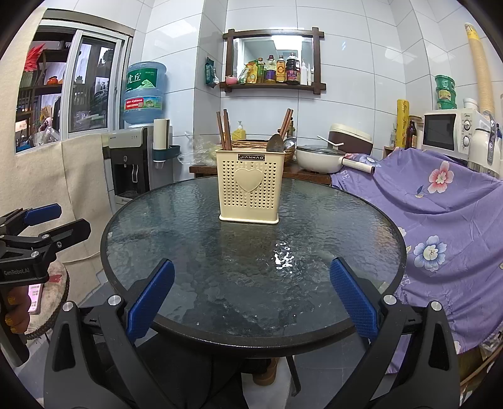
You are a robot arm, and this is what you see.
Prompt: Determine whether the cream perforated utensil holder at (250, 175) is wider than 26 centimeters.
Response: no

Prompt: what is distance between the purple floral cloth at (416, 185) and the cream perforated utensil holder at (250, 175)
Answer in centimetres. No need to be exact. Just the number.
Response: 84

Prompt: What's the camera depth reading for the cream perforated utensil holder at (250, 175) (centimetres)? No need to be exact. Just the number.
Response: 39

